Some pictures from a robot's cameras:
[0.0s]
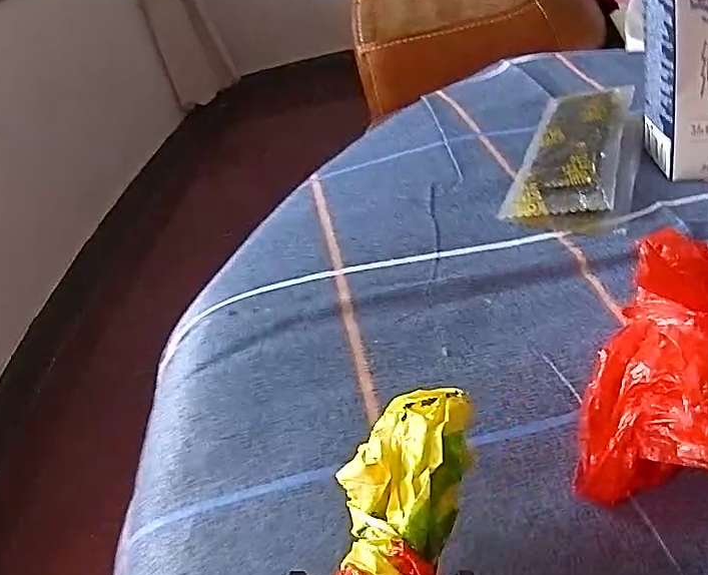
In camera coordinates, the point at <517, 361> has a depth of 0.190 m.
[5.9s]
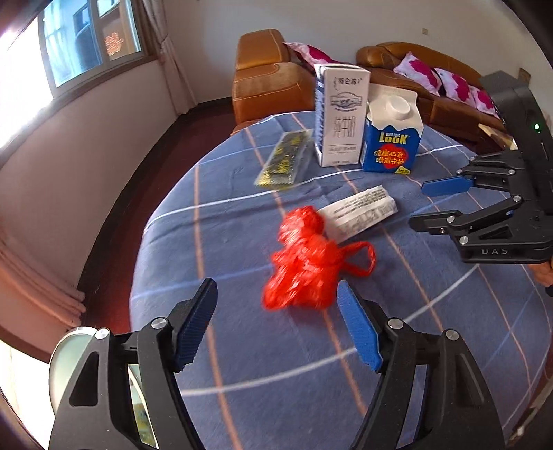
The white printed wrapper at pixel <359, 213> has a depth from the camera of 0.190 m.
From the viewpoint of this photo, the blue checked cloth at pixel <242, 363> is 0.129 m away.
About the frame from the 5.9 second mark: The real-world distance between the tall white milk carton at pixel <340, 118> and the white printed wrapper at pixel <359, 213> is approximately 0.114 m.
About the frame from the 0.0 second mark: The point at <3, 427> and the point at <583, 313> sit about 1.343 m from each other.
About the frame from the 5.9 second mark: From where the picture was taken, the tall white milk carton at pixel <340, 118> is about 0.214 m away.
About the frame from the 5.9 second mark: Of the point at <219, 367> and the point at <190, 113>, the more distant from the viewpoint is the point at <190, 113>.
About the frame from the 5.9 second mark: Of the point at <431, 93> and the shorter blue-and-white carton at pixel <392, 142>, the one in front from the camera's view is the shorter blue-and-white carton at pixel <392, 142>.
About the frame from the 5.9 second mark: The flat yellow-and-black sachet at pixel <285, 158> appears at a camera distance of 0.256 m.
